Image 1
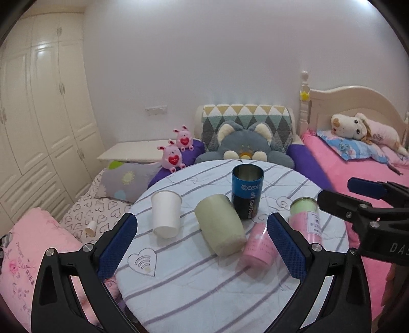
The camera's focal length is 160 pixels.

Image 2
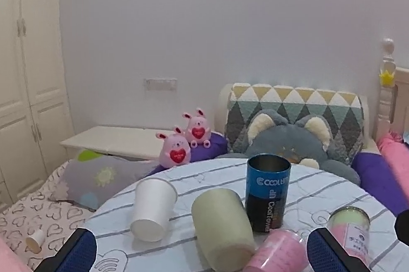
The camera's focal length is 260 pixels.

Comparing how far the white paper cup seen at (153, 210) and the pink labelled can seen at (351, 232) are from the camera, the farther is the white paper cup.
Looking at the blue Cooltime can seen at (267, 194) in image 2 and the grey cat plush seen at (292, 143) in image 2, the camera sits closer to the blue Cooltime can.
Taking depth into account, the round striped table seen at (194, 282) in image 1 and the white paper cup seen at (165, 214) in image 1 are 0.145 m apart.
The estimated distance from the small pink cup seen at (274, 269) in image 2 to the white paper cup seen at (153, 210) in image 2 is 0.193 m.
